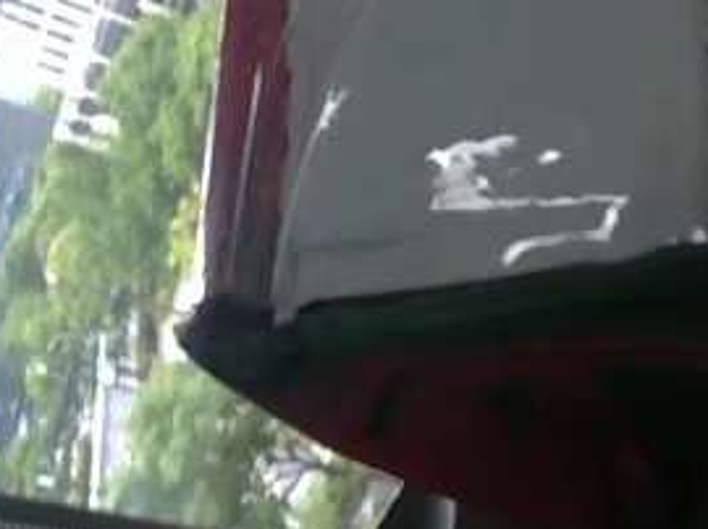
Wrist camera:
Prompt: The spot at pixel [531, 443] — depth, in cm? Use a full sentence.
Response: The camera is separated from the spot at pixel [531, 443] by 5.6 centimetres.

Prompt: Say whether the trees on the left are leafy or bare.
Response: The trees are leafy.

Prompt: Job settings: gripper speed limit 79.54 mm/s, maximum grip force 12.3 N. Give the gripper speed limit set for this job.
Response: The gripper speed limit is 79.54 mm/s.

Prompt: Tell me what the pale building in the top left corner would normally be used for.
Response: A building like that is normally used for people to live or work in.

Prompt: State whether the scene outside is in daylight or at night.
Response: The scene outside is in daylight.

